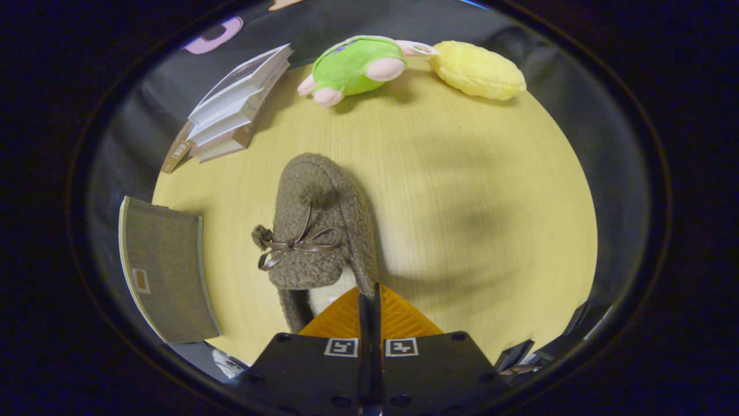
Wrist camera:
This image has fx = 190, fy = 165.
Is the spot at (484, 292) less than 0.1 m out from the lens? No
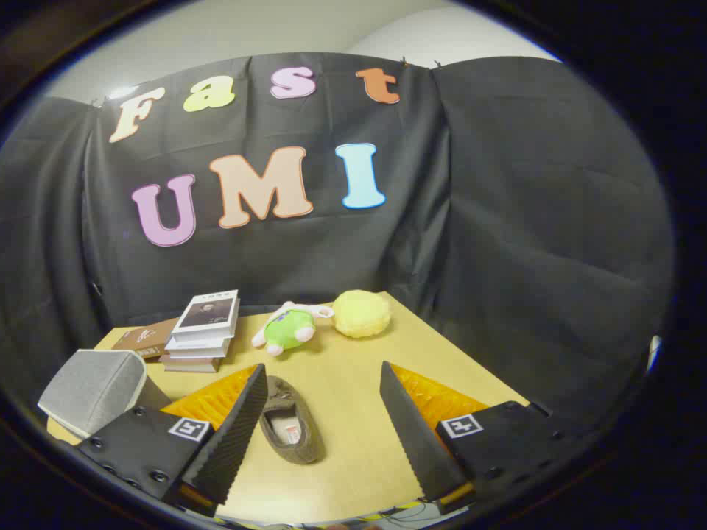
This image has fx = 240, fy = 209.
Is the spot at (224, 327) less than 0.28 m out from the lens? No
